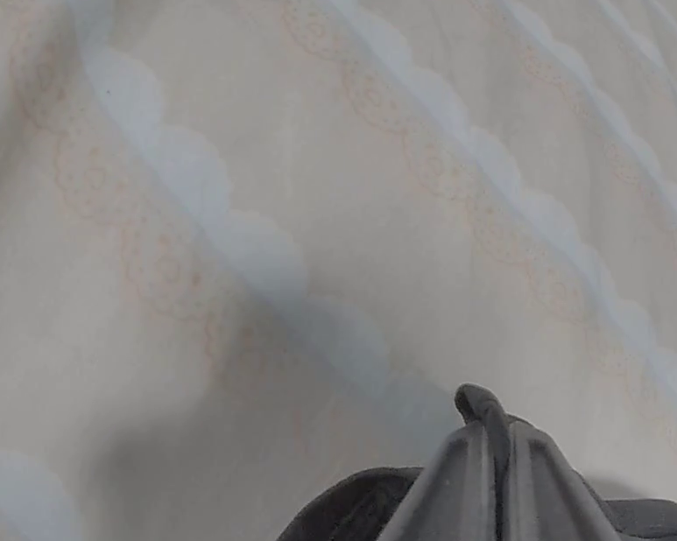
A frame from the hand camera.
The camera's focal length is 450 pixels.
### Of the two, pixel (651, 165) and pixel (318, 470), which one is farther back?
pixel (651, 165)

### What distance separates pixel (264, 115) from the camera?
0.128 m

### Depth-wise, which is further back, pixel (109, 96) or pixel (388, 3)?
pixel (388, 3)

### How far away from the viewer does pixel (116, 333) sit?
0.106 m

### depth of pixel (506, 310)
0.134 m

